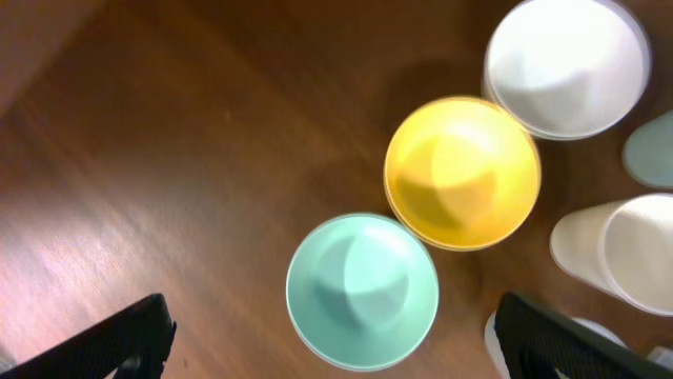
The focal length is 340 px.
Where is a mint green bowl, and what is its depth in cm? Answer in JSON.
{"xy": [363, 287], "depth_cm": 31.6}
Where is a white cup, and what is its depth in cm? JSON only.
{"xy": [632, 227], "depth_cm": 24.7}
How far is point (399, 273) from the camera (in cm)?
31.4
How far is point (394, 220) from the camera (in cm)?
31.9
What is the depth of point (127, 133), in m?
0.352
